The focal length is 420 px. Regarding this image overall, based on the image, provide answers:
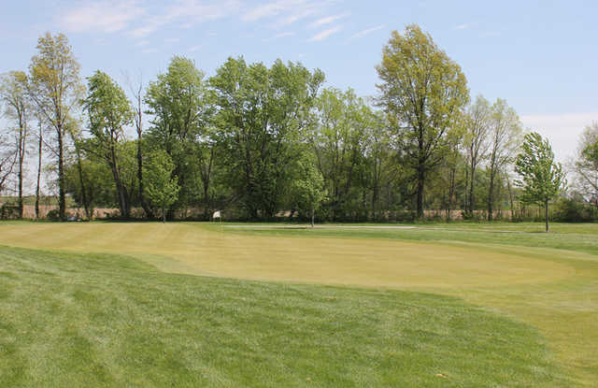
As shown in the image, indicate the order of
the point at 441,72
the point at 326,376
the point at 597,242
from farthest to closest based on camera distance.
the point at 441,72, the point at 597,242, the point at 326,376

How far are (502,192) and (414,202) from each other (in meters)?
19.0

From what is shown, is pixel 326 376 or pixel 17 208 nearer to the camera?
pixel 326 376

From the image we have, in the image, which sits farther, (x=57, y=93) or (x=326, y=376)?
(x=57, y=93)

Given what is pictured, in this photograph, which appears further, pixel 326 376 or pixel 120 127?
pixel 120 127

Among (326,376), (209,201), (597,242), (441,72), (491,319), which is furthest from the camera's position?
(209,201)

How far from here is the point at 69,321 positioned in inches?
278

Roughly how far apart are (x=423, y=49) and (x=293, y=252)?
3846cm

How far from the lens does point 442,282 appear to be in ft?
41.3

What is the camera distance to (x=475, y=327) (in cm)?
755

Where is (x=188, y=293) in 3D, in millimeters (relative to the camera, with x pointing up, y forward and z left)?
(-2184, 9242, 2442)

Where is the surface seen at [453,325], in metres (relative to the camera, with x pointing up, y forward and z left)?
(-2.39, 7.59, -2.80)

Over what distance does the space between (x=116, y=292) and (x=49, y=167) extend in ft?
182

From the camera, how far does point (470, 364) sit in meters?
5.74

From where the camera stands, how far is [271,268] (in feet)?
49.2

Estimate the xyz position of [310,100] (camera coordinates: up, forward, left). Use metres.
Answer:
(12.07, 54.16, -1.51)

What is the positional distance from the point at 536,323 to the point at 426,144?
42.9 m

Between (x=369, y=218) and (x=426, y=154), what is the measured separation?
10074 millimetres

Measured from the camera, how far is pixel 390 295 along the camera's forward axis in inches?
400

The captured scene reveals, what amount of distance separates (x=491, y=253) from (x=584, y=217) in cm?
3911

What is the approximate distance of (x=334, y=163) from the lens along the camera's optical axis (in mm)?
56031

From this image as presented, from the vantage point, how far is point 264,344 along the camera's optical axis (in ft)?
20.7

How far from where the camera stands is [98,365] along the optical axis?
5.46m
